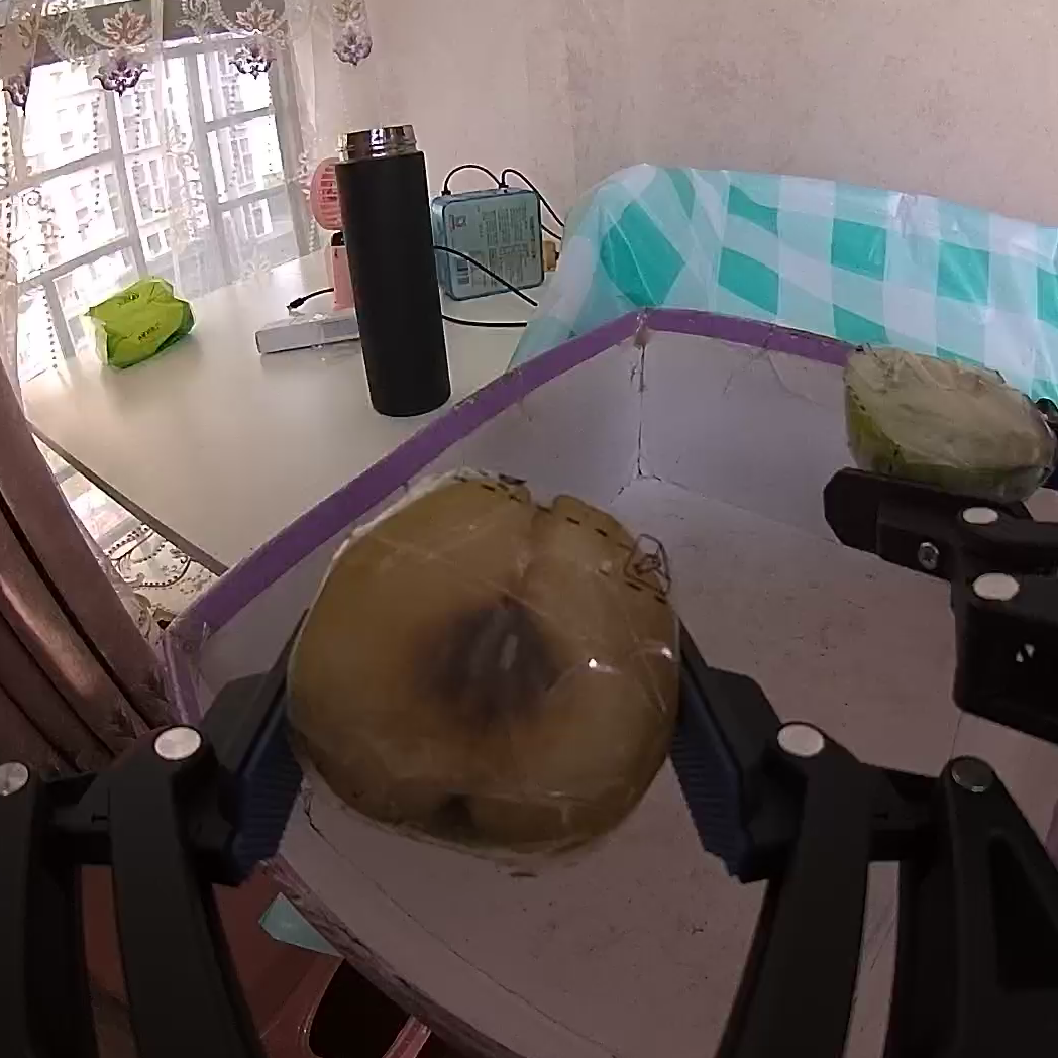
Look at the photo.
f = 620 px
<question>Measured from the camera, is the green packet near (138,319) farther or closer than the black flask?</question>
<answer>farther</answer>
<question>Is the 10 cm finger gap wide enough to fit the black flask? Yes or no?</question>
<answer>yes</answer>
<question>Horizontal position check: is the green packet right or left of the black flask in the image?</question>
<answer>left</answer>
